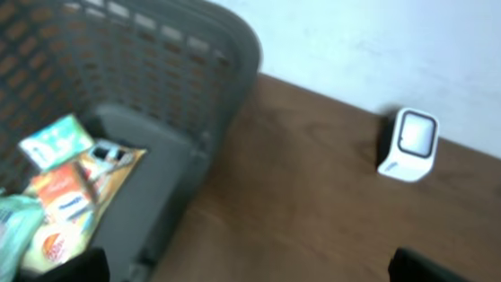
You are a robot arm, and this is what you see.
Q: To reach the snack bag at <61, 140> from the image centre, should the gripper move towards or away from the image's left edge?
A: Towards.
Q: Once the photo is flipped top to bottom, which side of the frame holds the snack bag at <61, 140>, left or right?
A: Left.
